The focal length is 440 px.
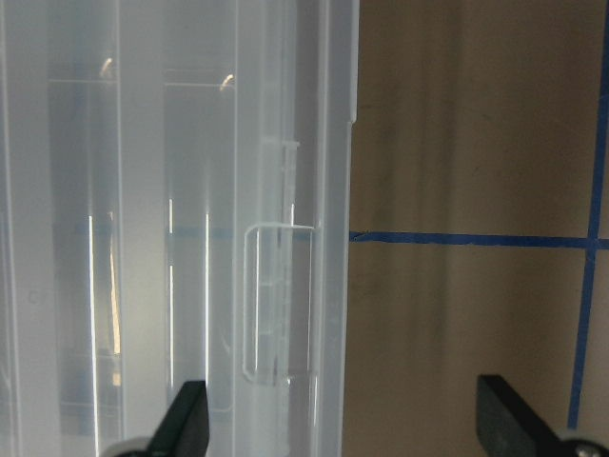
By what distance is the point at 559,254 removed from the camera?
1.366 ft

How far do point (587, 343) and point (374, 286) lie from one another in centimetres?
21.5

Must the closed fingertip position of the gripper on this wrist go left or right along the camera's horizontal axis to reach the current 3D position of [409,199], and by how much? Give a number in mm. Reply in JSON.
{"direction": "right", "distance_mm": 84}

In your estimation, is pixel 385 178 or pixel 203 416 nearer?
pixel 203 416

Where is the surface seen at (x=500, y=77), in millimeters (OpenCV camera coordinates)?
(174, -136, 398)

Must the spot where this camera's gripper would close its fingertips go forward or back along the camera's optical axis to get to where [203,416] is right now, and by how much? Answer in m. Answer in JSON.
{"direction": "back", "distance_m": 0.021}

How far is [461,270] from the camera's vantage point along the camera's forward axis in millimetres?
419

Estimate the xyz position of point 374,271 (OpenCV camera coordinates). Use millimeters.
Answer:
(64, 41, 419)

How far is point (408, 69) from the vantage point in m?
0.397

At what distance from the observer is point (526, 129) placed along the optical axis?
0.403 m

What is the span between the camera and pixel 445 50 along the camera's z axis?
1.297 ft

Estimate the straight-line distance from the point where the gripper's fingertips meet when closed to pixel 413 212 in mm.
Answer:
277

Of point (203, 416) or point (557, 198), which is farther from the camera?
point (557, 198)

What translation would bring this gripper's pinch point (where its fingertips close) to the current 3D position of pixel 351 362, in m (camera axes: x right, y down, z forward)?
(0.032, 0.072, 0.269)

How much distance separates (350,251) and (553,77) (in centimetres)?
24.1

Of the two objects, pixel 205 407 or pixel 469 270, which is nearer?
pixel 205 407

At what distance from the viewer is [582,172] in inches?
16.04

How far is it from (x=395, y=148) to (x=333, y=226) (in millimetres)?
195

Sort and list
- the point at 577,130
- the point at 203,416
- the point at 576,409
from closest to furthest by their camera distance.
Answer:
the point at 203,416 < the point at 577,130 < the point at 576,409

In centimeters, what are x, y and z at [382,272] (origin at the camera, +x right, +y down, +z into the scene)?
(7.2, 4.2, 41.9)

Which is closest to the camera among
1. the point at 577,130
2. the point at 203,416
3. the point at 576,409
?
the point at 203,416

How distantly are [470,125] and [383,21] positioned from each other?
122 millimetres

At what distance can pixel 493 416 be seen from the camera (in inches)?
5.21

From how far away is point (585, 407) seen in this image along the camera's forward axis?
0.433 m

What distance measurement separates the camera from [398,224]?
1.358 ft

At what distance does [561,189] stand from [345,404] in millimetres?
288

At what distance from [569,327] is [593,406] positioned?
8.6 centimetres
